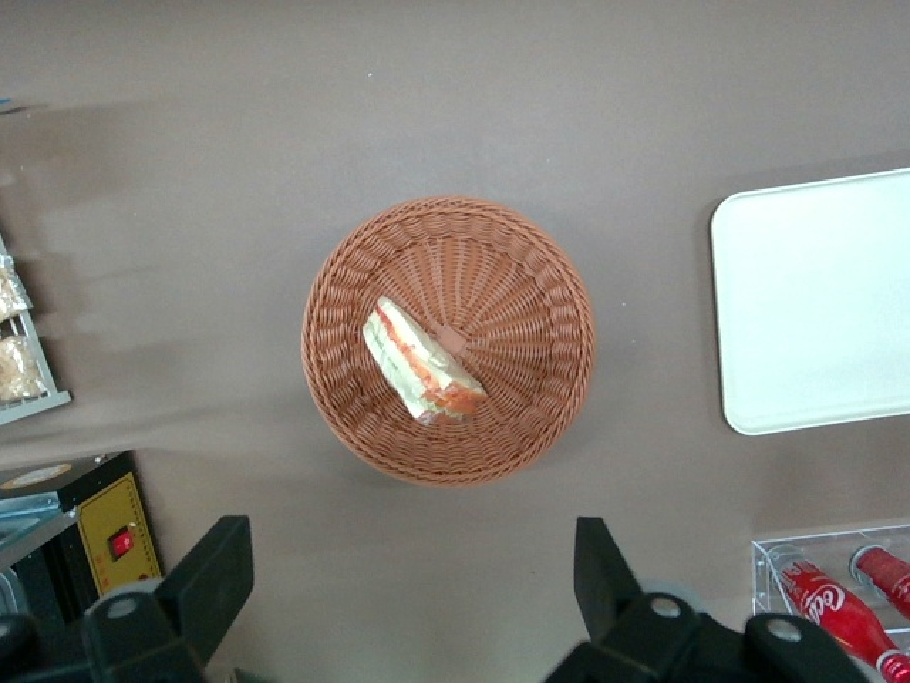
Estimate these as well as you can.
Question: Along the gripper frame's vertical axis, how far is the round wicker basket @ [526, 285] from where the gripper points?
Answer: 1.9 in up

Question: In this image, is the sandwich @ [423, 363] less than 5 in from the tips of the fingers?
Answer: No

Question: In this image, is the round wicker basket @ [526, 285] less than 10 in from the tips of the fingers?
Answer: No

